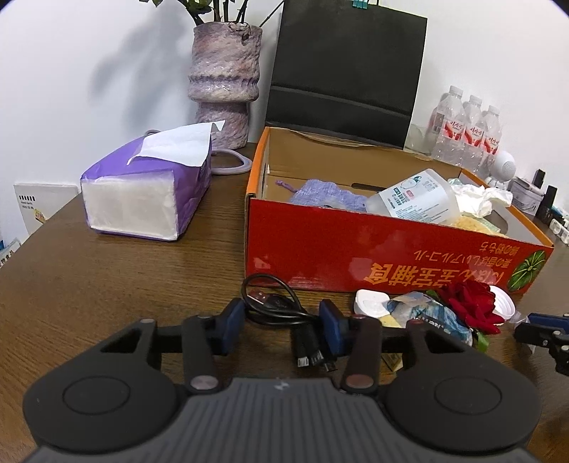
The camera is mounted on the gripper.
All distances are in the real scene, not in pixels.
The spot at pixel (x=103, y=311) and the spot at pixel (x=323, y=335) are 149mm apart.
Measured point to point, the spot at pixel (x=128, y=308) and the spot at pixel (x=442, y=42) are 717mm apart.
A straight line from the spot at pixel (x=307, y=50) to the spot at pixel (x=440, y=335) would be 451mm long.
